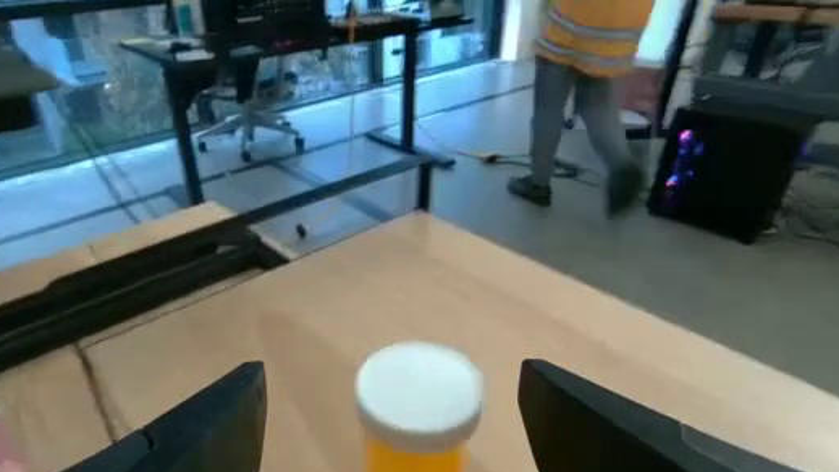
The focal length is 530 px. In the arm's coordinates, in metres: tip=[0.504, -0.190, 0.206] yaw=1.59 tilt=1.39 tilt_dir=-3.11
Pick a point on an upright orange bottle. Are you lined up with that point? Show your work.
Upright orange bottle: at (414, 458)
Going straight down, the gripper lands at: (402, 386)
Gap right in the picture: about 0.002 m
Gap up in the picture: about -0.008 m
Picture right, in the arm's axes = (cos(yaw), sin(yaw)) = (cos(1.59), sin(1.59)) = (-0.019, 1.000)
Picture up, in the arm's axes = (-sin(yaw), cos(yaw)) = (-1.000, -0.019)
Move = gap right * picture right + gap up * picture up = 0.002 * (-0.019, 1.000) + (-0.008) * (-1.000, -0.019) = (0.008, 0.002) m
New position = tip + move = (0.504, -0.190) + (0.008, 0.002) = (0.512, -0.188) m
Length of the move = sqrt(0.008^2 + 0.002^2) = 0.008 m
Lined up (within 0.02 m)? 0.008 < 0.02, so yes
